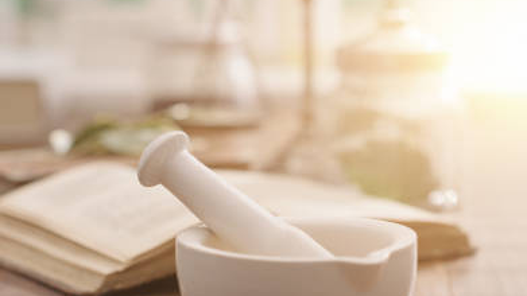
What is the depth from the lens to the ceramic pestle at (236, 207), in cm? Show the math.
Edge pixels: (161, 134), (315, 259)
Actual size across the line of sight ~ 12.7 cm
Size in the image = sqrt((315 - 161)**2 + (259 - 134)**2) = 198 px
Focal length ~ 1060 px
Depth = focal length * actual size / size in the image = 1060 * 12.7 / 198 = 68.0 cm
